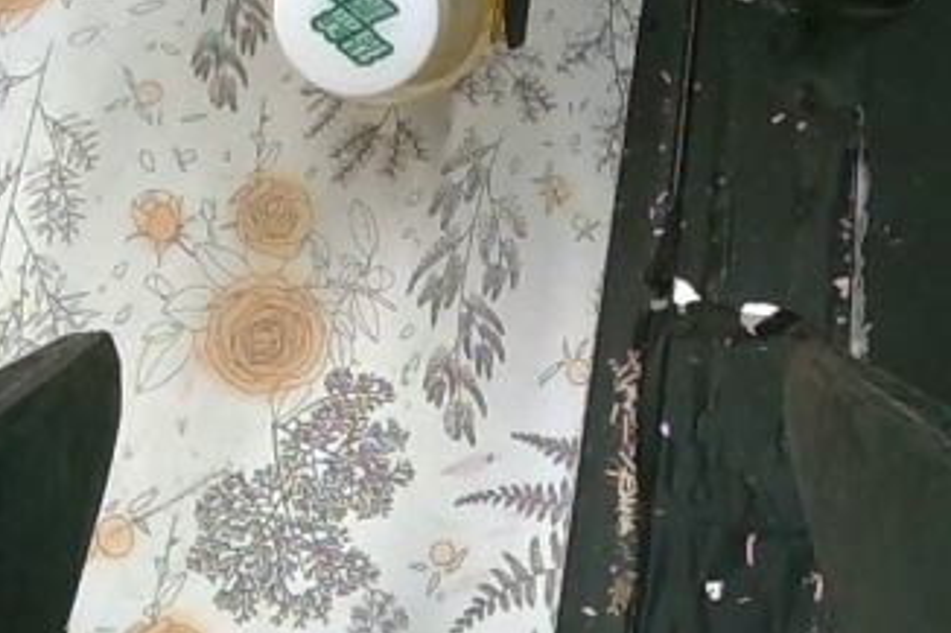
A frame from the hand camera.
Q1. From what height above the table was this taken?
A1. Approx. 0.372 meters

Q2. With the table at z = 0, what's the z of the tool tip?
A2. Approx. 0.225 meters

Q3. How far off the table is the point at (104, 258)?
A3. Approx. 0.000 meters

